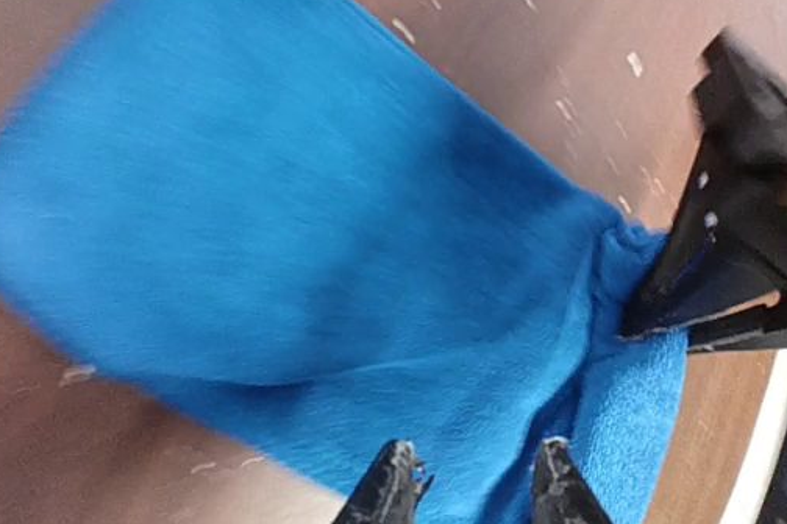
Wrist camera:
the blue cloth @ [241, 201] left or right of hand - left
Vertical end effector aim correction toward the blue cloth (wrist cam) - up
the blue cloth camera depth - 0.140 metres
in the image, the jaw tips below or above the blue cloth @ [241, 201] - below
